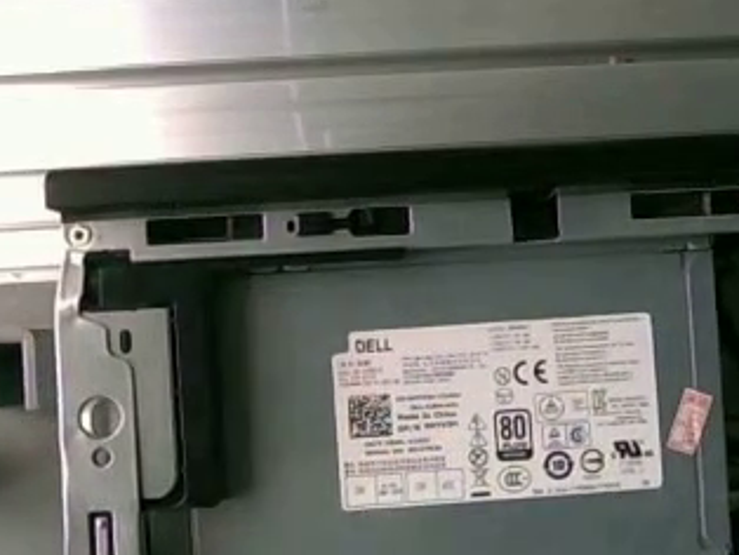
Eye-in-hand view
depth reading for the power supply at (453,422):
0.22 m
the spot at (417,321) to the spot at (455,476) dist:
0.04 m
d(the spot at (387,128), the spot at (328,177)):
0.18 m
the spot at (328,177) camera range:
0.21 m
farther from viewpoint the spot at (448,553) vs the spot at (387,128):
The spot at (387,128)
